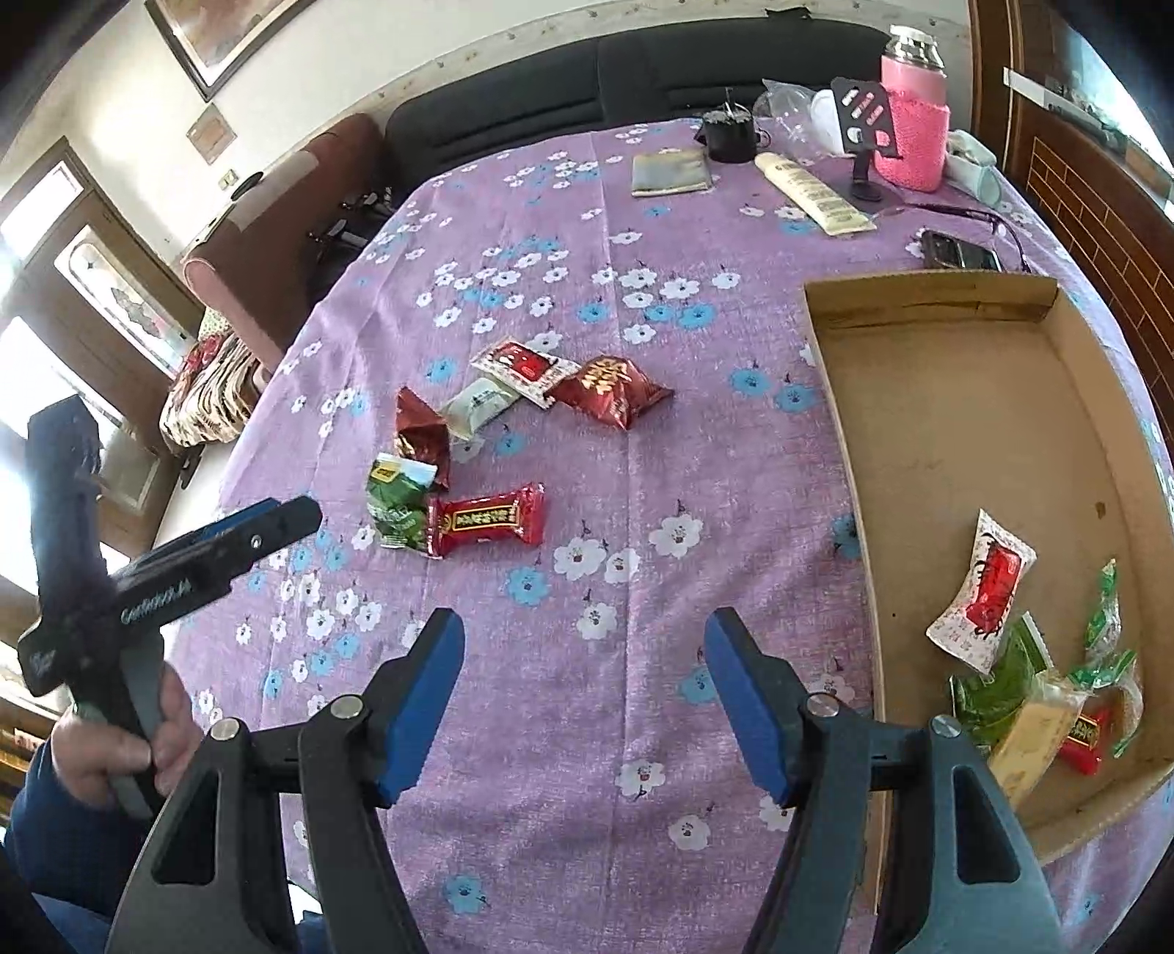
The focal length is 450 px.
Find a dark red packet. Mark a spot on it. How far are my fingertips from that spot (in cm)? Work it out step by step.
Where the fingertips would meet: pixel (588, 621), depth ≈ 12.9 cm
Dark red packet: pixel (609, 389), depth ≈ 23.6 cm
Ahead = object depth - fingertip depth = 23.6 - 12.9 = 10.7 cm
Right of the fingertips ≈ 1.2 cm
Down from the fingertips ≈ -9.4 cm
Distance = sqrt(ahead^2 + right^2 + down^2) = sqrt(10.7^2 + 1.2^2 + (-9.4)^2) = 14.3 cm
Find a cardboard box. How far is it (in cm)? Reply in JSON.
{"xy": [968, 439], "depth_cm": 17.3}
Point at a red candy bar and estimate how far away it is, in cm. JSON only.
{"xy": [515, 514], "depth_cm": 23.5}
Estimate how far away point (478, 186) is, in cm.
51.4
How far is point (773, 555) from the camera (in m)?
0.200
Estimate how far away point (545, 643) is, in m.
0.213
